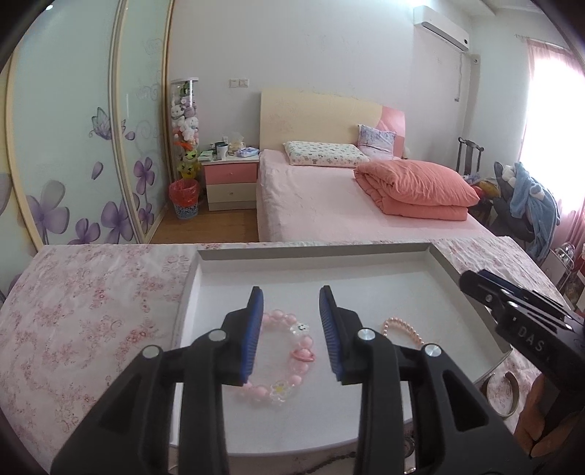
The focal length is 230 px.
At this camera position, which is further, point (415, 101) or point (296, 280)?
point (415, 101)

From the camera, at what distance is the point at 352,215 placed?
3.485ft

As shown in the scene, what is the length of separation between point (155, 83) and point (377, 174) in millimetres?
1835

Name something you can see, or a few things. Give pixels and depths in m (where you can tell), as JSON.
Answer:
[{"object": "white tray", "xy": [366, 256], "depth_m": 0.280}, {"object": "pink bead bracelet", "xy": [292, 360]}]

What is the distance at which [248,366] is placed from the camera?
6.8cm

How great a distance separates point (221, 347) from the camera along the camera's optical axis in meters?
0.069

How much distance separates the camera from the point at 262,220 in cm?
125.3

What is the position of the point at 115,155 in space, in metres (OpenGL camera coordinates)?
(-1.045, 0.495, -0.956)

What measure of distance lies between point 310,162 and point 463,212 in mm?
1133

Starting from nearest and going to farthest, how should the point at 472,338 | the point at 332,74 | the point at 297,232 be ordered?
the point at 472,338
the point at 297,232
the point at 332,74

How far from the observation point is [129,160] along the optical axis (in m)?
1.116

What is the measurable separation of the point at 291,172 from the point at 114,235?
1.217 metres

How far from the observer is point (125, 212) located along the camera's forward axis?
1.149 metres

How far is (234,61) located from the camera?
145.7cm

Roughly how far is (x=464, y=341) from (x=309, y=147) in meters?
1.764

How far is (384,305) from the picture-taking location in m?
0.232

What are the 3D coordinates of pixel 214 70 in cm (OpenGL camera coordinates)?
(-67.6, 147.3, -147.1)

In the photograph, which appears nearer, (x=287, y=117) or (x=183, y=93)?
(x=183, y=93)
